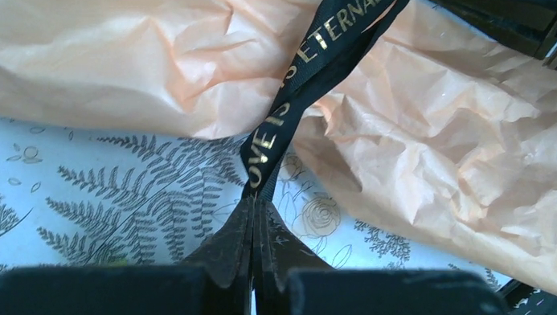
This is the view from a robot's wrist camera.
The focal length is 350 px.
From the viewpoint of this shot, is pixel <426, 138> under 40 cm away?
yep
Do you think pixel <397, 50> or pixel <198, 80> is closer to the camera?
pixel <198, 80>
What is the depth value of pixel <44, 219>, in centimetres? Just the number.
19.6
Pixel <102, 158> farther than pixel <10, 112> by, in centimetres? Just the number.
5.6
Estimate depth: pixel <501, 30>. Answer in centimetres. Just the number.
18.6
